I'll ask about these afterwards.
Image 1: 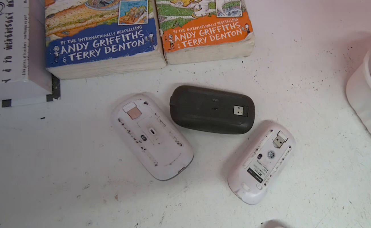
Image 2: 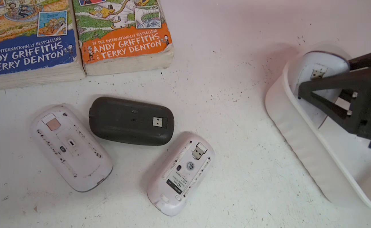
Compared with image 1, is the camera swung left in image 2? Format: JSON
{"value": "no"}
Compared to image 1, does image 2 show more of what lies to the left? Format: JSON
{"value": "no"}
